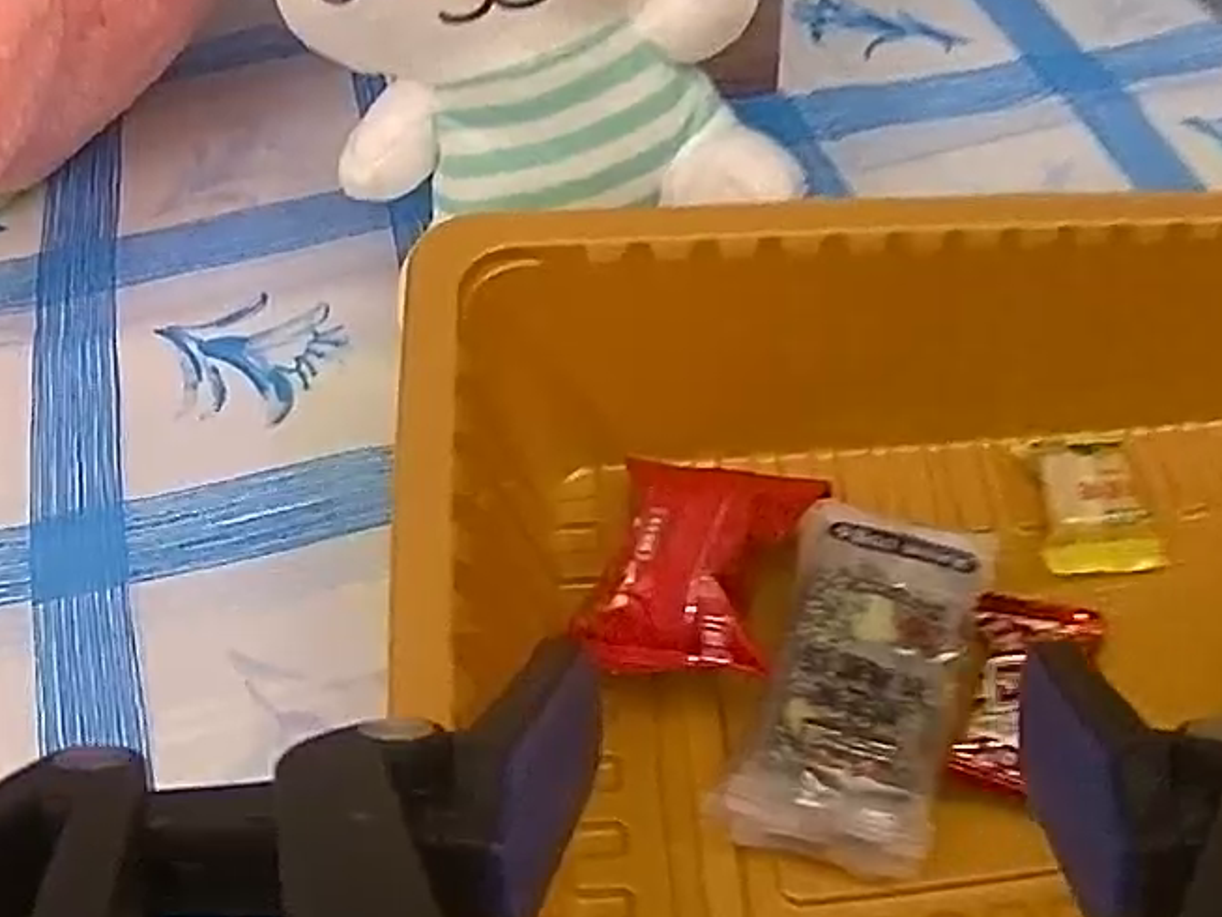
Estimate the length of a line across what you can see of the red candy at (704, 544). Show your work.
Real span ≈ 5.0 cm
Opposite edges: (660, 671), (731, 470)
Apparent span = sqrt((731 - 660)^2 + (671 - 470)^2) = 213 px
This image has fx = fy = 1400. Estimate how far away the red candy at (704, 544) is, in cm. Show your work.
Depth = focal length * real span / apparent span = 1400 * 5.0 / 213 = 32.9 cm
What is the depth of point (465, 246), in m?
0.318
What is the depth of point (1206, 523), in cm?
36.2
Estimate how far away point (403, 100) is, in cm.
36.2
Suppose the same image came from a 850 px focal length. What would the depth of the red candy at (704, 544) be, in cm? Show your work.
Depth = focal length * real span / apparent span = 850 * 5.0 / 213 = 20.0 cm
